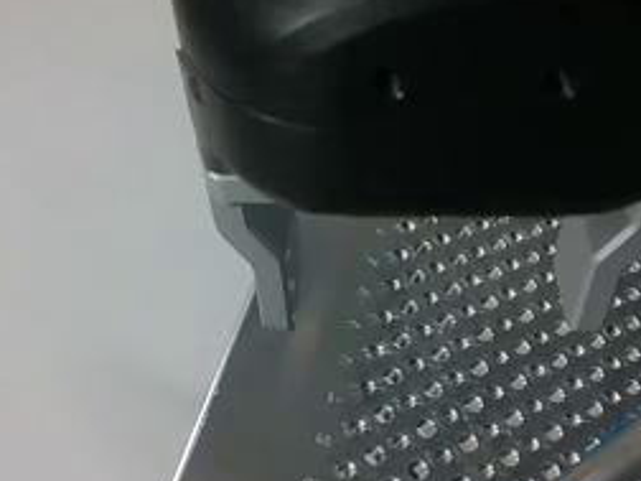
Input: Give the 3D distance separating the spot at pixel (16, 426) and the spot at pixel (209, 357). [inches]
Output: They're about 3.1 inches apart.
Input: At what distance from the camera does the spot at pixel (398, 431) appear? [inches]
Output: 13.1 inches.
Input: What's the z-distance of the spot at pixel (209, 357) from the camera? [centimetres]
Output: Approximately 33.5 centimetres.
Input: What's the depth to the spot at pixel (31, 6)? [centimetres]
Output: 43.8 centimetres or so.
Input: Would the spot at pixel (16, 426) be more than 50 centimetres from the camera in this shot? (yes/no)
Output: No
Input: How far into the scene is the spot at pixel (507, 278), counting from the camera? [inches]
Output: Somewhere near 15.7 inches.
